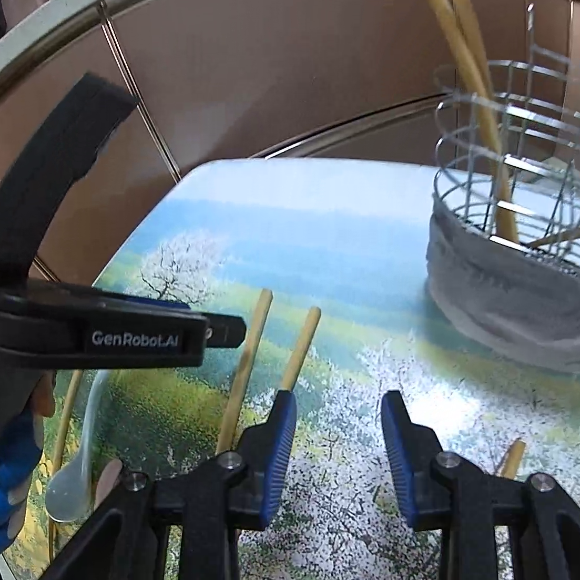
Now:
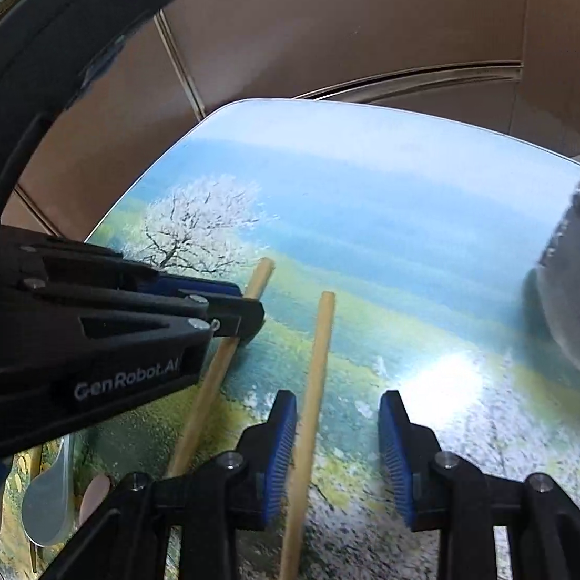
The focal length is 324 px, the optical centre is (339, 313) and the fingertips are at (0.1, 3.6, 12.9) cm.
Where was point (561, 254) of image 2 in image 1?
[430, 251]
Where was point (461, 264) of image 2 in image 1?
[386, 275]
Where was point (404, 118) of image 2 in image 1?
[339, 165]
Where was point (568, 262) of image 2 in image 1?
[431, 255]
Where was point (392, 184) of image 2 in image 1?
[324, 222]
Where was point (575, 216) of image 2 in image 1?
[433, 222]
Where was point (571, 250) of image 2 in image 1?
[432, 246]
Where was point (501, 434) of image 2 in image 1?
[408, 391]
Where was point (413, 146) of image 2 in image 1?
[344, 189]
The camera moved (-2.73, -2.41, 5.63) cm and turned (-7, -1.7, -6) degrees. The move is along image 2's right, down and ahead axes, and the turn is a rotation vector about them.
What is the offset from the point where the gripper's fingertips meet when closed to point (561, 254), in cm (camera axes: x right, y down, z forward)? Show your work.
In image 1: (430, 251)
Lens distortion: too large to triangulate
Estimated depth ≈ 12.3 cm
Right of the camera ≈ 10.3 cm
Down from the camera ≈ -2.8 cm
From the fingertips = (right, down, depth) − fingertips = (10.3, -2.8, 12.3) − (0.1, 3.6, 12.9) = (10.2, -6.4, -0.6) cm
Is that point where the fingertips would close? no
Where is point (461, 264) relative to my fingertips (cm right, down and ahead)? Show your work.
In image 1: (386, 275)
Lens distortion: too large to triangulate
Estimated depth ≈ 15.2 cm
Right of the camera ≈ 6.1 cm
Down from the camera ≈ -2.5 cm
From the fingertips = (right, down, depth) − fingertips = (6.1, -2.5, 15.2) − (0.1, 3.6, 12.9) = (6.0, -6.1, 2.3) cm
Is that point where the fingertips would close? no
